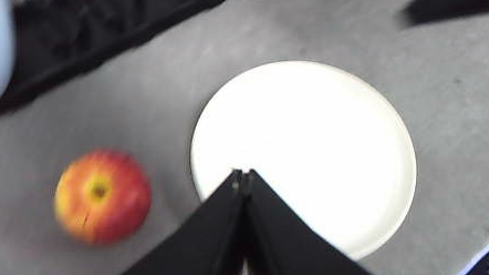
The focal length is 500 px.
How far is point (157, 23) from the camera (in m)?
0.547
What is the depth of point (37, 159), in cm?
46.9
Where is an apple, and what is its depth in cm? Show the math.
Pixel: (101, 200)
Endpoints: (54, 197), (149, 197)
Apparent span = 149 − 54 = 95 px
Actual span ≈ 7.3 cm
Depth = focal length × actual span / apparent span = 500 × 7.3 / 95 = 38.4 cm
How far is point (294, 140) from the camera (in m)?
0.483
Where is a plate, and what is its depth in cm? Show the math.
Pixel: (308, 124)
Endpoints: (205, 108), (413, 190)
Apparent span = √((413 − 205)² + (190 − 108)²) = 224 px
Actual span ≈ 20.7 cm
Depth = focal length × actual span / apparent span = 500 × 20.7 / 224 = 46.2 cm
